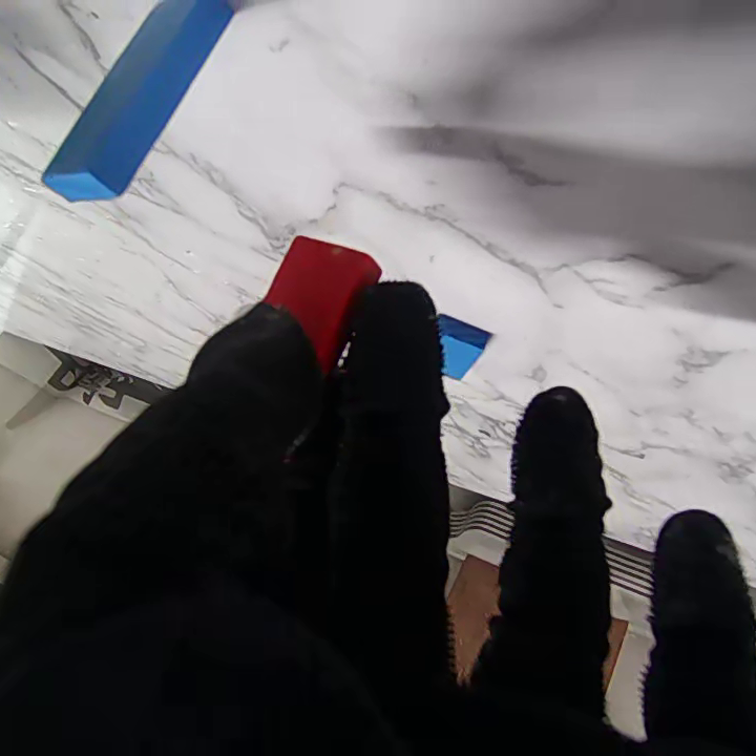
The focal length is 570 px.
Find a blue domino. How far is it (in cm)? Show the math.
Pixel: (129, 111)
Endpoints: (107, 75), (171, 115)
Size in the image = √((171 - 107)² + (115 - 75)²) = 75 px
Physical size ≈ 1.4 cm
Depth = focal length × physical size / size in the image = 570 × 1.4 / 75 = 10.6 cm
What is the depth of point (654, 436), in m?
0.23
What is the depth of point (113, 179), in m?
0.10
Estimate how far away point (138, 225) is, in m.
0.24
